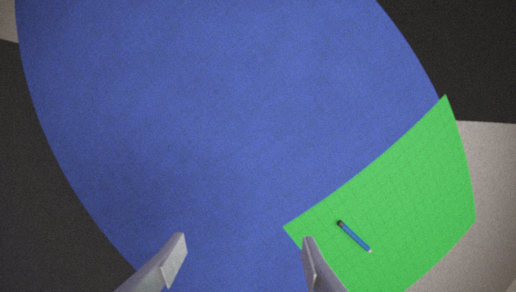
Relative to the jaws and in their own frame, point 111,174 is one hundred ninety-eight millimetres to the left, three millimetres up and one hundred nineteen millimetres forward.
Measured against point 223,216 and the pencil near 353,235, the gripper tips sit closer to point 223,216.
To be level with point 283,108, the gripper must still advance one hundred twenty-eight millimetres.
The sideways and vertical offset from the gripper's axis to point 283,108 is thirty-six millimetres to the right and eighty-six millimetres up.
